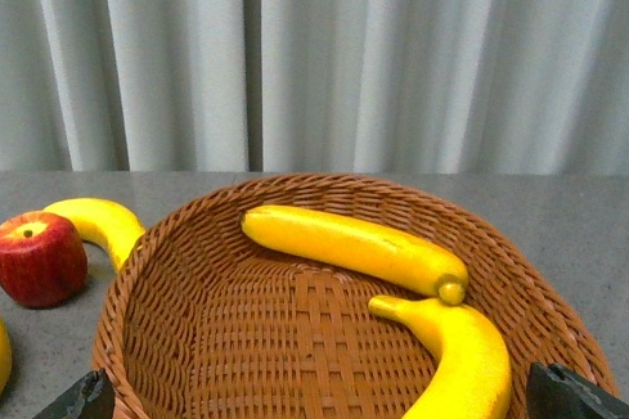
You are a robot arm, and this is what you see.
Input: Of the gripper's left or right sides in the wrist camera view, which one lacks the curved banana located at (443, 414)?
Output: Left.
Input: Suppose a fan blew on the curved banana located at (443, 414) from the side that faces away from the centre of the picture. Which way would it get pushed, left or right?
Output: Left.
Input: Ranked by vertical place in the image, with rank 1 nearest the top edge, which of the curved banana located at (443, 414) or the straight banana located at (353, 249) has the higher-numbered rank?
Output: The curved banana.
